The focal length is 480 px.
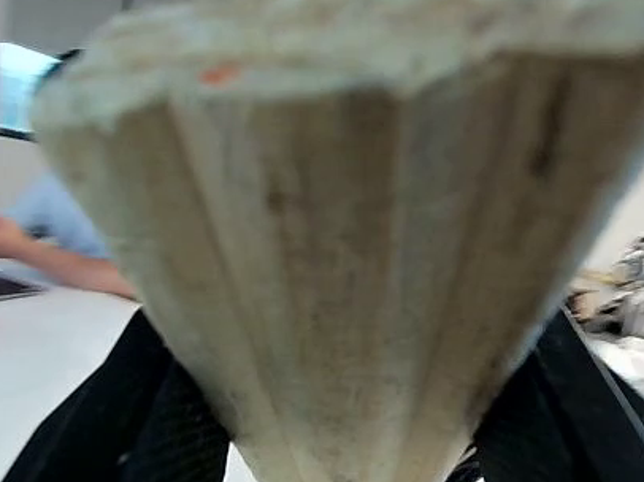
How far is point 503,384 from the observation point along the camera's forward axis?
64 millimetres

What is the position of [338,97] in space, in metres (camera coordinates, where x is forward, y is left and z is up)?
(0.040, -0.001, 0.012)

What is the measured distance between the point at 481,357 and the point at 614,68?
0.113ft

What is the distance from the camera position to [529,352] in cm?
6.2

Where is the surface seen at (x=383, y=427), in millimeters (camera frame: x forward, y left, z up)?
(68, -9, -26)

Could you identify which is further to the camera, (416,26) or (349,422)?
(349,422)

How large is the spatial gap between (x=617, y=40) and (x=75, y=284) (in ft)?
3.755

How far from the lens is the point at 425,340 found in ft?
0.182

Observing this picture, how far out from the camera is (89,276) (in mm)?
1034

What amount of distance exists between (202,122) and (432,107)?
20 mm

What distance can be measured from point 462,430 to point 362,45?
56 millimetres

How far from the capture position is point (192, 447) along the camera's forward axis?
66 millimetres

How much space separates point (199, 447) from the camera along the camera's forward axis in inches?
2.67

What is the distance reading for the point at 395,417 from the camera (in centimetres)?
6.6

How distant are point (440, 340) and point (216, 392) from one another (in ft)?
0.104

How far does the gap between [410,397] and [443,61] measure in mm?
42

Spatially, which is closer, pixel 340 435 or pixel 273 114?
pixel 273 114

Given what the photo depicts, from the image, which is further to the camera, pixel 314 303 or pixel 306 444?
pixel 306 444

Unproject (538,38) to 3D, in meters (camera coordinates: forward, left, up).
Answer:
(0.038, -0.017, 0.016)

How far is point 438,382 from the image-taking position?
60mm

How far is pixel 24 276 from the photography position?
105.0 centimetres
